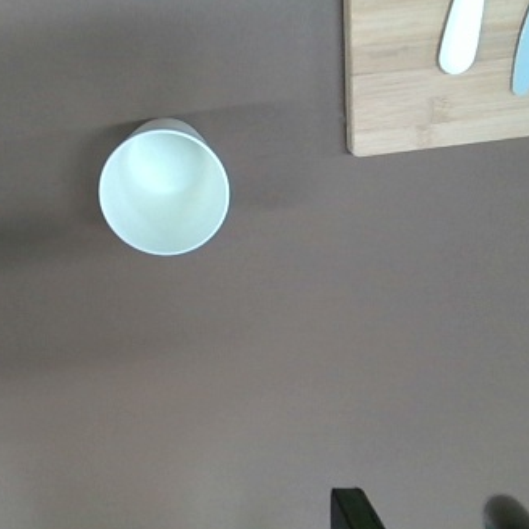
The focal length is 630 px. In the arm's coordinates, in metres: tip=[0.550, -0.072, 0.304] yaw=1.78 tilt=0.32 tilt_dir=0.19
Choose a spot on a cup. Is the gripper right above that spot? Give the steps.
Cup: pixel (163, 187)
Spot straight below the gripper: (169, 174)
Error right in the picture ~ -0.005 m
Error up in the picture ~ -0.009 m
Picture right, in the arm's axes = (cos(yaw), sin(yaw)) = (cos(1.78), sin(1.78)) = (-0.208, 0.978)
Picture up, in the arm's axes = (-sin(yaw), cos(yaw)) = (-0.978, -0.208)
Move = error right * picture right + error up * picture up = -0.005 * (-0.208, 0.978) + (-0.009) * (-0.978, -0.208) = (0.010, -0.003) m
Target = tip + move = (0.550, -0.072) + (0.010, -0.003) = (0.560, -0.075) m
Length of the move = sqrt(0.010**2 + (-0.003)**2) = 0.010 m
Lined up (within 0.02 m)? 0.010 < 0.02, so yes
